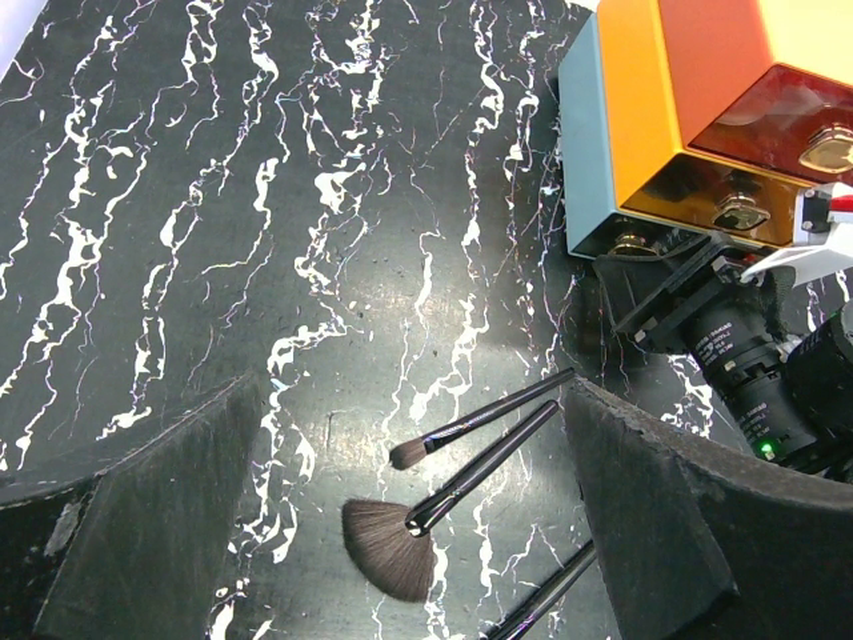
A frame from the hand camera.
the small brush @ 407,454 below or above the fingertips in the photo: Below.
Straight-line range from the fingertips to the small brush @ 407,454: 22.6 centimetres.
